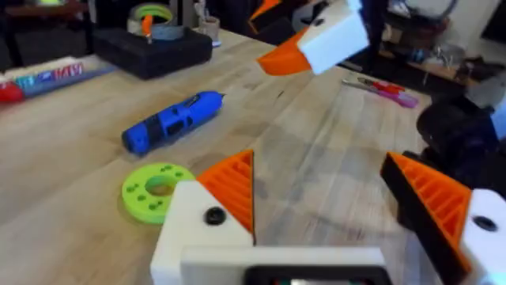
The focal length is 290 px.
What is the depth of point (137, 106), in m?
0.52
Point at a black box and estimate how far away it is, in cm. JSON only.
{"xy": [150, 60], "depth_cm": 59.3}
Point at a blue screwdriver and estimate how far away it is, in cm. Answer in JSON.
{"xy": [162, 127], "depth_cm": 43.0}
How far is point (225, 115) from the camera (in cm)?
55.5
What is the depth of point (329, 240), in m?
0.36
